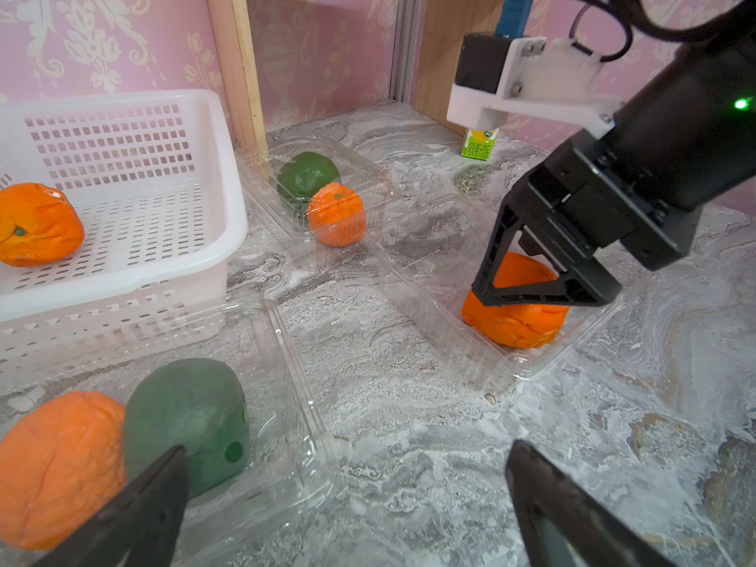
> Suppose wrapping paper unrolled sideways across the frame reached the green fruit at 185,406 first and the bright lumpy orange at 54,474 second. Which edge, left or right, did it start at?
right
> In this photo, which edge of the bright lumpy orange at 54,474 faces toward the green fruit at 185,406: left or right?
right
